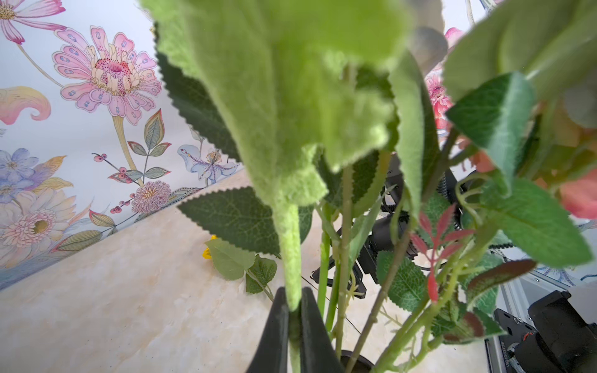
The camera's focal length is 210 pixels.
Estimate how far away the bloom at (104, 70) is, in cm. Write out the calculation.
Physical size: about 12.7 cm
Opposite edges: (93, 111), (115, 35)
Apparent size = sqrt((115 - 93)^2 + (111 - 35)^2) = 79 px
Depth = focal length * physical size / apparent size = 210 * 12.7 / 79 = 33.8 cm
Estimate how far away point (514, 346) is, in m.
0.378
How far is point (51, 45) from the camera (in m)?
0.297
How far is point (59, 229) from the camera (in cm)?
38.0
